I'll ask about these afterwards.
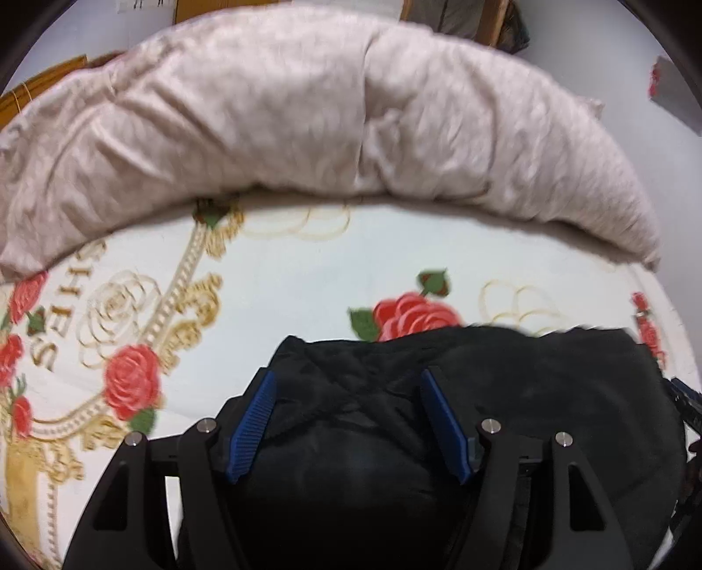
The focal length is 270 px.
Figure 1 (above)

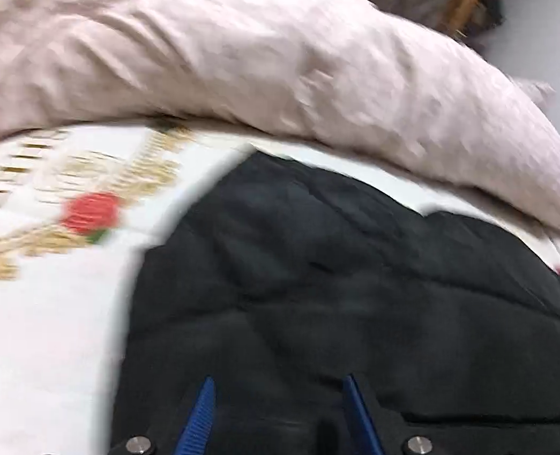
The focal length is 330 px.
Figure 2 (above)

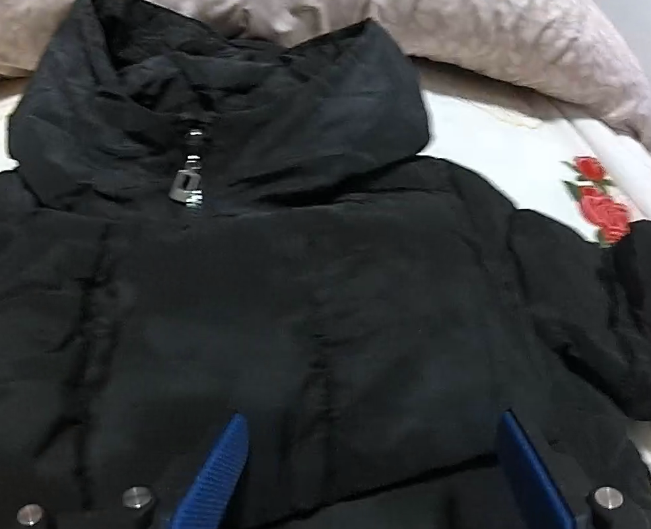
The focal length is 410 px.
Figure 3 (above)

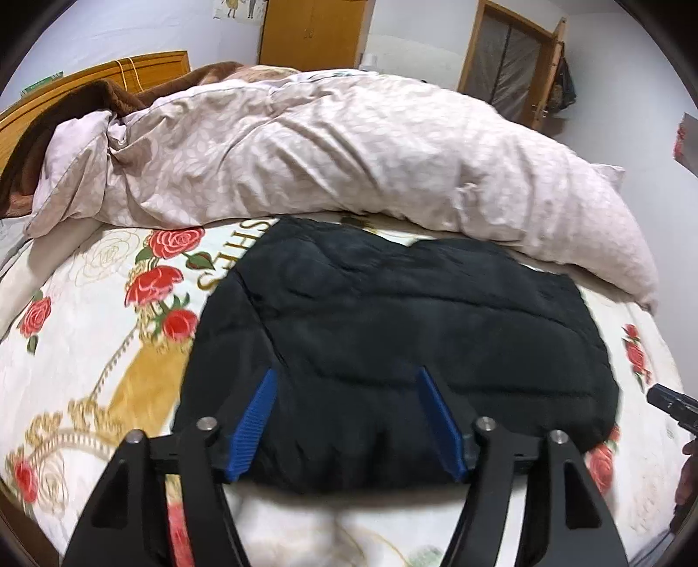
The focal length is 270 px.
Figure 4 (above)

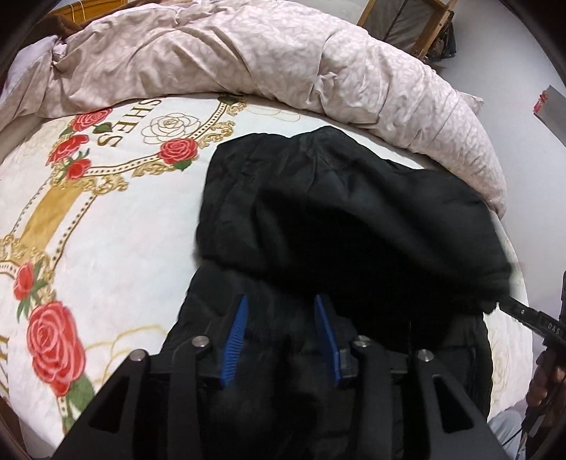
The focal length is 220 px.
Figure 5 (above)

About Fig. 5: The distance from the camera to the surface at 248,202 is 7.6 inches.
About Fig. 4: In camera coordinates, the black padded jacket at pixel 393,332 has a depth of 7.5 inches.
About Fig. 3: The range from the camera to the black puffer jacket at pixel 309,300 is 7.4 inches.
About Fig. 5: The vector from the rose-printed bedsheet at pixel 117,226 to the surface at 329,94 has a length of 18.6 inches.
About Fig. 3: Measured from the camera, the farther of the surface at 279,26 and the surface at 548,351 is the surface at 279,26.
